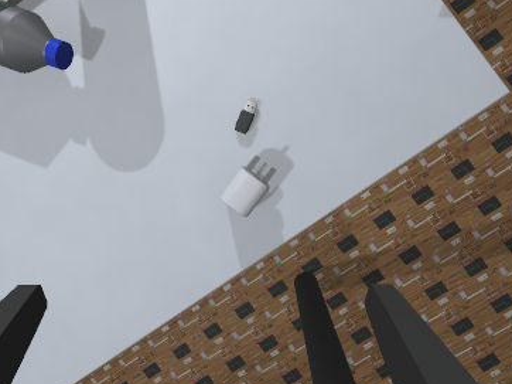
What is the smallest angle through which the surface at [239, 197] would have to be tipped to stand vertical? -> 90°
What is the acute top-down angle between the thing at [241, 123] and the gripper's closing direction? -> 67°
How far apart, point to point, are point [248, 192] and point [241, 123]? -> 7.9 centimetres
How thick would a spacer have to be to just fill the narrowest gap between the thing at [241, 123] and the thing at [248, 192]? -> 2.6 centimetres
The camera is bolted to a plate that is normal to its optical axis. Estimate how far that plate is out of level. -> 7°
